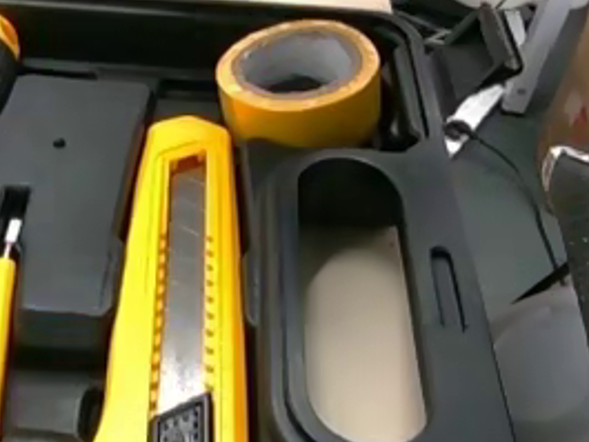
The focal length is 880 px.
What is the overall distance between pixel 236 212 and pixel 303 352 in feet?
0.166

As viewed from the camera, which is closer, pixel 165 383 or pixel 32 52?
pixel 165 383

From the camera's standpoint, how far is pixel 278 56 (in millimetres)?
268

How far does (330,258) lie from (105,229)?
0.059m

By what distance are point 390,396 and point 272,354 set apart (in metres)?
0.029

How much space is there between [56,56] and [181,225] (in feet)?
0.285

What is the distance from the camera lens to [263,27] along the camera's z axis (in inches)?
10.69

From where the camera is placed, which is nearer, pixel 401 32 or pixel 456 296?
pixel 456 296

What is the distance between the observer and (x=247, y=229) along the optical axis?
0.751ft

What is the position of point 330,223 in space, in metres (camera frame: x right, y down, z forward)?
(0.009, 0.000, 0.243)

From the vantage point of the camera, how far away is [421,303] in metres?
0.211

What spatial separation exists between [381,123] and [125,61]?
0.273 feet

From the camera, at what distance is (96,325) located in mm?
199

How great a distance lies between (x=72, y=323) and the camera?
19.8cm

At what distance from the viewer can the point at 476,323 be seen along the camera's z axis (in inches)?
8.34

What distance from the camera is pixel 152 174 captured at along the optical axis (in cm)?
23.4

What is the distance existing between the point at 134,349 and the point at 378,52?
0.135m

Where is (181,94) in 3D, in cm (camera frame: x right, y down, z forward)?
(-3.7, -4.1, 27.8)

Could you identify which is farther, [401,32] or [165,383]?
[401,32]

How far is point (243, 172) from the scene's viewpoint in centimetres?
24.3

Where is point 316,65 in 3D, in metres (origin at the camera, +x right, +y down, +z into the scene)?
(0.006, -0.048, 0.269)
